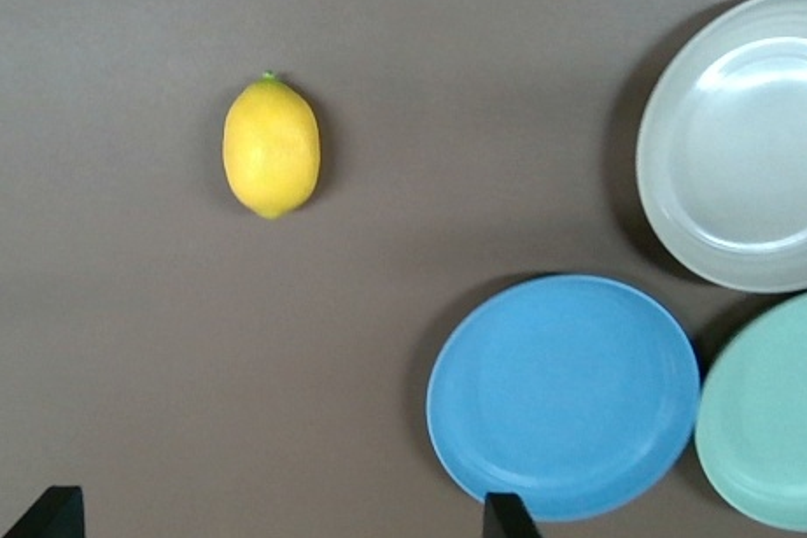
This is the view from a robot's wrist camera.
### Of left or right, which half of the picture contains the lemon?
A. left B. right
A. left

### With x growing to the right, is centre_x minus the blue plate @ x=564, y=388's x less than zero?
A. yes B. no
A. yes

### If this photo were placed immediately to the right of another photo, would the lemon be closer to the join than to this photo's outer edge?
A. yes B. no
A. yes

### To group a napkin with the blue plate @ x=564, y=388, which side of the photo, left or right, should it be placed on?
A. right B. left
A. right

